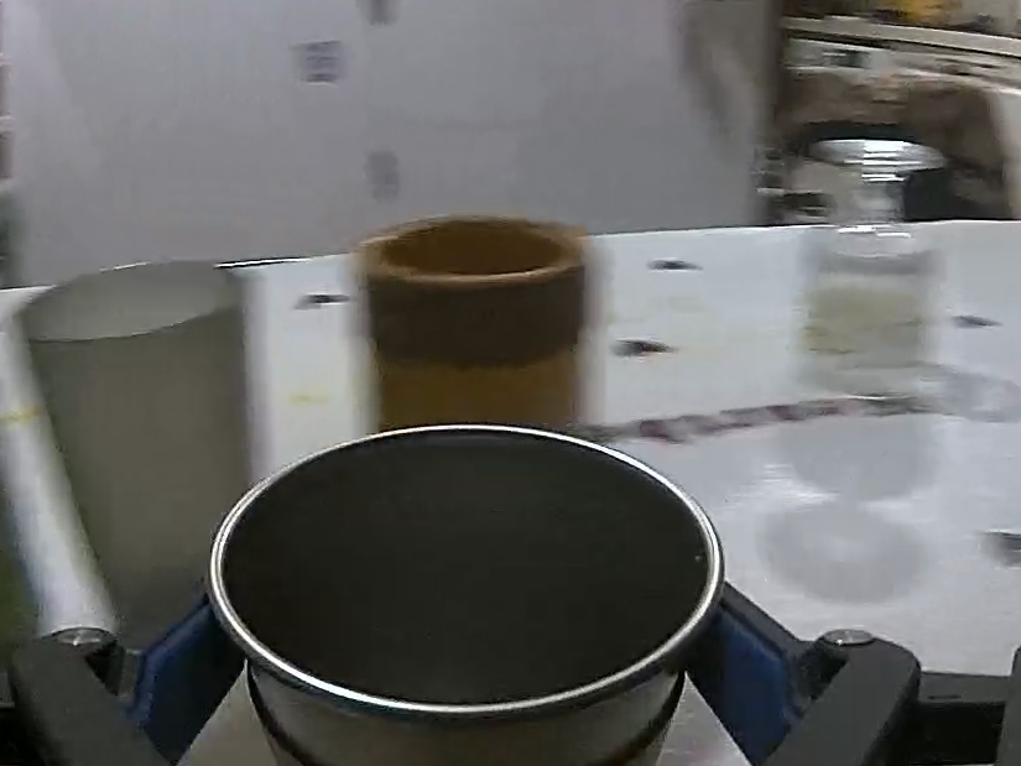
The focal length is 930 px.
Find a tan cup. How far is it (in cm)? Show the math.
Location: (470, 302)
Edges: (369, 323), (584, 322)
Size in pixels = √((584 − 369)² + (323 − 322)²) = 215 px
Real size ≈ 5.9 cm
Distance = focal length × real size / size in pixels = 930 × 5.9 / 215 = 25.5 cm
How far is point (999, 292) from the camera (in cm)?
59.8
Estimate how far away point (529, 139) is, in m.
1.32
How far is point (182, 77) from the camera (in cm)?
121.8
